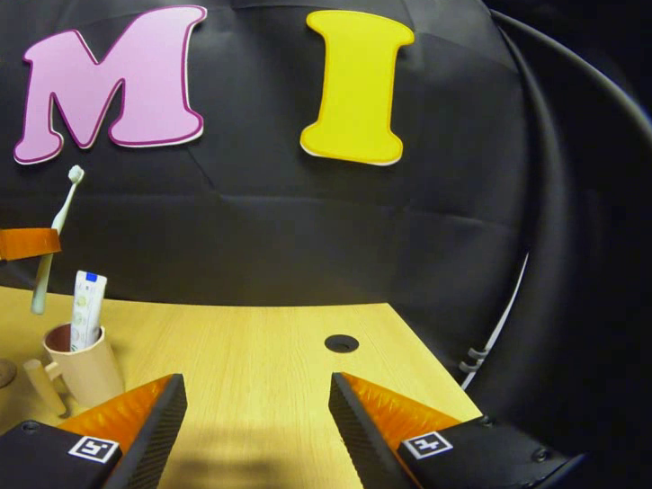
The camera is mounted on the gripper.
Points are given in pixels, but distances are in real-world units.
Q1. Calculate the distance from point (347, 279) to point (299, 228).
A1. I'd say 5.9 inches.

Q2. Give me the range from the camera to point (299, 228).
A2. Roughly 18.9 inches.

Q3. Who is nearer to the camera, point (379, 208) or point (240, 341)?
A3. Closer: point (240, 341)

